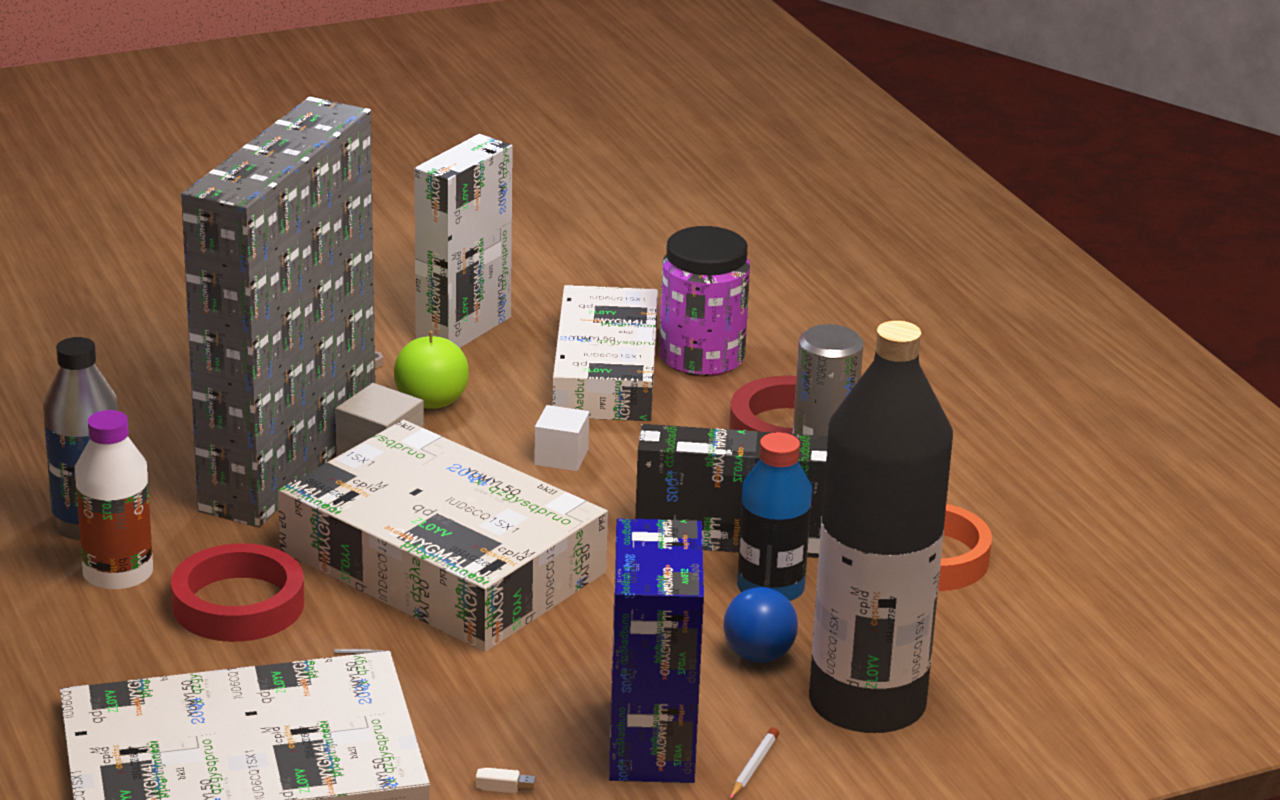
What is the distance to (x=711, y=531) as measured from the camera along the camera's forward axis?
231.9 cm

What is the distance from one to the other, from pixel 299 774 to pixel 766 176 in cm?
109.8

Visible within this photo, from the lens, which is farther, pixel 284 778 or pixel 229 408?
pixel 229 408

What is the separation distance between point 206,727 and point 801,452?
52.4 centimetres

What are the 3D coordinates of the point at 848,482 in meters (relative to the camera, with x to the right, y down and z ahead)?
(0.146, 0.058, 2.029)

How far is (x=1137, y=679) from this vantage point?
219.1cm

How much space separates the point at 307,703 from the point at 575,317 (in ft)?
1.93

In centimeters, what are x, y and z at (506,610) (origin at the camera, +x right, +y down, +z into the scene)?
(-10.1, 16.0, 219.9)

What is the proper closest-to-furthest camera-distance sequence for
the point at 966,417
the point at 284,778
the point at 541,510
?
the point at 284,778
the point at 541,510
the point at 966,417

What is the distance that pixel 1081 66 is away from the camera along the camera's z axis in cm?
480.5

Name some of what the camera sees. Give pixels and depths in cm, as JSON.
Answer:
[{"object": "ball", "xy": [760, 624], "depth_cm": 216.0}]

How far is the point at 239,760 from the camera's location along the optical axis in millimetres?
2046

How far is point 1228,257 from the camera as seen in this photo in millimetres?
4247

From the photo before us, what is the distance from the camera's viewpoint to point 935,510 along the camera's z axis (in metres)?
2.04

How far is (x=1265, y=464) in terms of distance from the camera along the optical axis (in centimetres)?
247.5

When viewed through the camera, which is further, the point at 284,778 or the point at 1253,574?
the point at 1253,574

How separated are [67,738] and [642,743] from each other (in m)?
0.41

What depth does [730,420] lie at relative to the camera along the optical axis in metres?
2.49
